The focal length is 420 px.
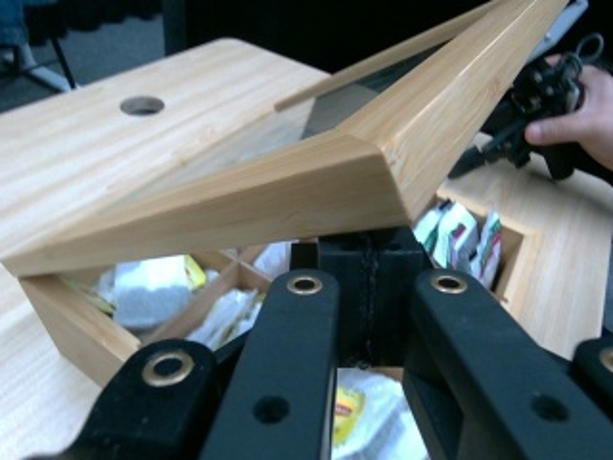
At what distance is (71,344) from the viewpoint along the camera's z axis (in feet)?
0.753

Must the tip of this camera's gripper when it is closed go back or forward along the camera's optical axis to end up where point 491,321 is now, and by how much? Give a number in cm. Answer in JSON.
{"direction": "back", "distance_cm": 4.5}

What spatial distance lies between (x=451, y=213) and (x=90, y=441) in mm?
276

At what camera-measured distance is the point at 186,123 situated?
47.7cm

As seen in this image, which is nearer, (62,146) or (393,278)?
(393,278)

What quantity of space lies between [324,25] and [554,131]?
88.0 centimetres

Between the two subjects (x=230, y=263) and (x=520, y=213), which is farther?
(x=520, y=213)

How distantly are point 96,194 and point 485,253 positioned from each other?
1.068 feet

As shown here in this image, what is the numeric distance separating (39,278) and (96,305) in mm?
31

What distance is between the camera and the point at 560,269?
36.3 centimetres

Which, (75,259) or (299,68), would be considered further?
(299,68)

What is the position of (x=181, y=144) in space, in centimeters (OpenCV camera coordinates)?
(-13.2, -9.0, 44.5)

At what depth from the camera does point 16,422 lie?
0.233m

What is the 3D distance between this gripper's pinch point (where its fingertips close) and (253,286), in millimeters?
135

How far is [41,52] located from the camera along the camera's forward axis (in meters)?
2.072

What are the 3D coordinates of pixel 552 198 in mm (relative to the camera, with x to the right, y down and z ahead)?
(267, -34, 440)

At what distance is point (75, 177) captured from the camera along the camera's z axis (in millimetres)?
390

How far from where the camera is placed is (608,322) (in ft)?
3.617

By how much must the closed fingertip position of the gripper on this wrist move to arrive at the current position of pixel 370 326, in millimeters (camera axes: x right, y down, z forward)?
(0, 19, -23)

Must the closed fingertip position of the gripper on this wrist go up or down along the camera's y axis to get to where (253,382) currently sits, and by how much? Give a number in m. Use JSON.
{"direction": "down", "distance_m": 0.018}

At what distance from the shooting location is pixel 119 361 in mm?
193

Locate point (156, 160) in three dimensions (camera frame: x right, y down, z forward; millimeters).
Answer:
(-150, -70, 422)

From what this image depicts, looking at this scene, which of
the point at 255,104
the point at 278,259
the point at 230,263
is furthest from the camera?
the point at 255,104

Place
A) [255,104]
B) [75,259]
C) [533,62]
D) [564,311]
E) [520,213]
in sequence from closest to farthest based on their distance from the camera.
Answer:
[75,259] < [564,311] < [533,62] < [520,213] < [255,104]

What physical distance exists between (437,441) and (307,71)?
606mm

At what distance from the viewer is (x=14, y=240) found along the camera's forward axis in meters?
0.327

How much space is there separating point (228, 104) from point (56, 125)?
18.8 cm
